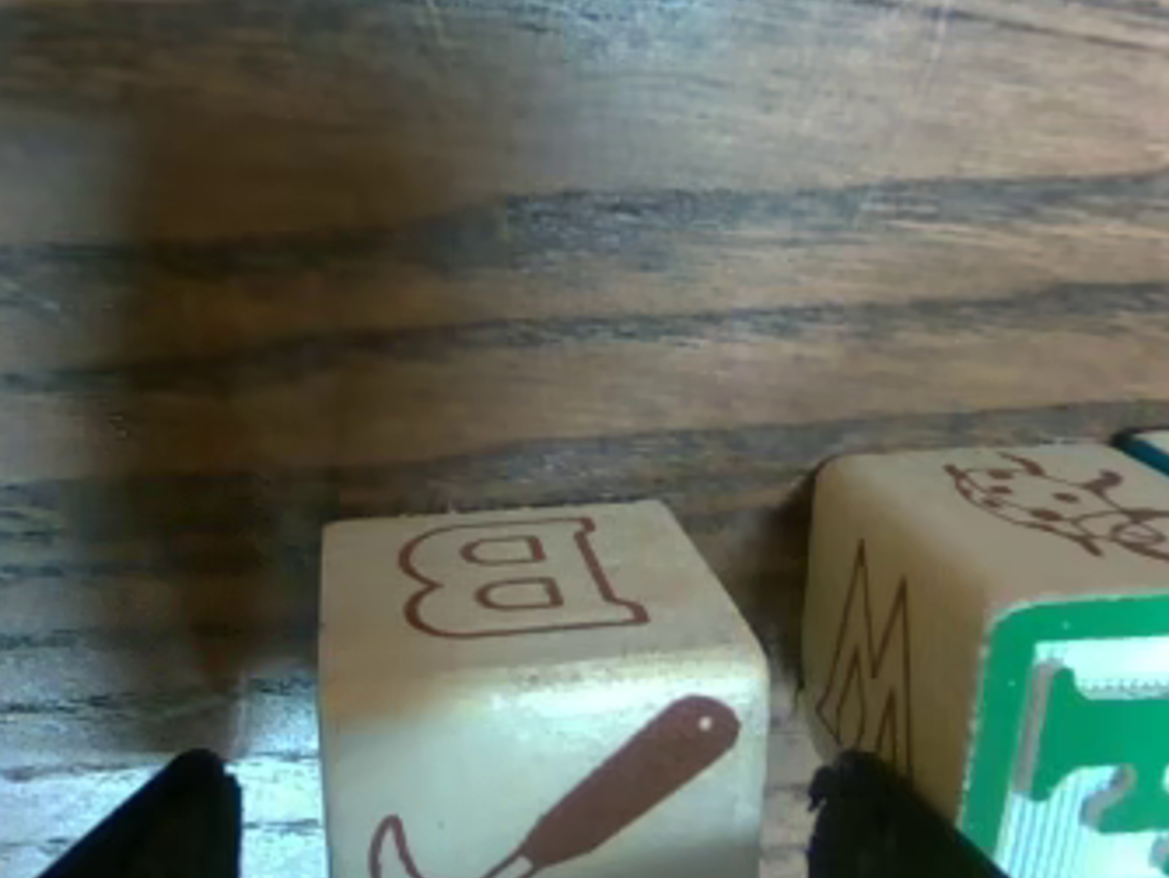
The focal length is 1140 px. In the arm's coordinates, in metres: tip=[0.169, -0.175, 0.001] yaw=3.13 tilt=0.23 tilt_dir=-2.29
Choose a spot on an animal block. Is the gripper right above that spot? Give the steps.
Animal block: at (1086, 645)
Spot straight below the gripper: (500, 817)
Error right in the image ≈ 0.039 m
Error up in the image ≈ 0.021 m
Image right, in the arm's axes = (cos(yaw), sin(yaw)) = (cos(3.13), sin(3.13)) = (-1.000, 0.012)
Image up, in the arm's axes = (-sin(yaw), cos(yaw)) = (-0.012, -1.000)
Move = error right × image right + error up × image up = 0.039 × (-1.000, 0.012) + 0.021 × (-0.012, -1.000) = (-0.039, -0.021) m
Target = tip + move = (0.169, -0.175) + (-0.039, -0.021) = (0.130, -0.196) m
Distance to move = √((-0.039)² + (-0.021)²) = 0.044 m
Lined up (within 0.02 m)? 0.044 ≥ 0.02, so no
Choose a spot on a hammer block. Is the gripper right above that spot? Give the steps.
Hammer block: at (544, 659)
Spot straight below the gripper: (500, 817)
Error right in the image ≈ 0.001 m
Error up in the image ≈ 0.023 m
Image right, in the arm's axes = (cos(yaw), sin(yaw)) = (cos(3.13), sin(3.13)) = (-1.000, 0.012)
Image up, in the arm's axes = (-sin(yaw), cos(yaw)) = (-0.012, -1.000)
Move = error right × image right + error up × image up = 0.001 × (-1.000, 0.012) + 0.023 × (-0.012, -1.000) = (-0.001, -0.023) m
Target = tip + move = (0.169, -0.175) + (-0.001, -0.023) = (0.168, -0.198) m
Distance to move = √((-0.001)² + (-0.023)²) = 0.023 m
Lined up (within 0.02 m)? 0.023 ≥ 0.02, so no
